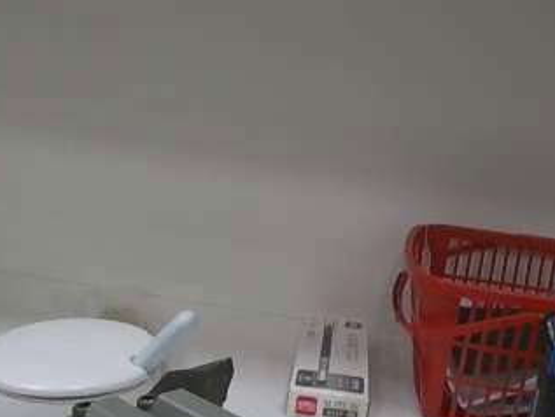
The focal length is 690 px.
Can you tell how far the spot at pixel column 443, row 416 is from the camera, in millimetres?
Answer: 485 mm, roughly.
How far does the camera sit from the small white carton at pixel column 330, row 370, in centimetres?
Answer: Close to 51.1 cm.
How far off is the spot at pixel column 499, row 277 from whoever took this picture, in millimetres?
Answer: I'd say 603 mm.
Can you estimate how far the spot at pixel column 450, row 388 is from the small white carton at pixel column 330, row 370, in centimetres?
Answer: Just about 9.1 cm.
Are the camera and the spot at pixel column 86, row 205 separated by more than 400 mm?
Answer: yep
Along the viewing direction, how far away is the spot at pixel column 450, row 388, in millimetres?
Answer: Approximately 477 mm.
